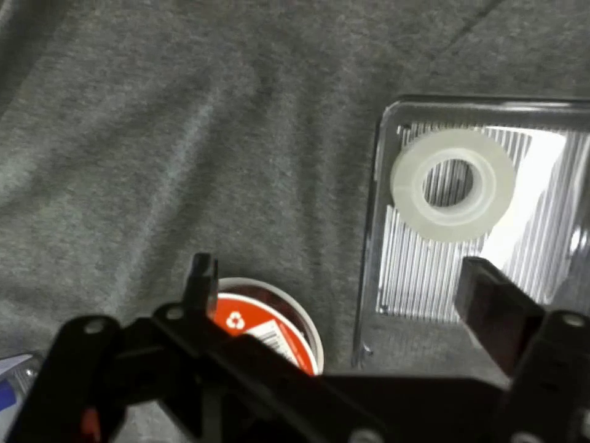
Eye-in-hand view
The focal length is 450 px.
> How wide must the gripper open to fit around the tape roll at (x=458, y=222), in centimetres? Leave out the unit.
6.0
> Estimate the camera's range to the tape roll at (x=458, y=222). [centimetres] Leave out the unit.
23.4
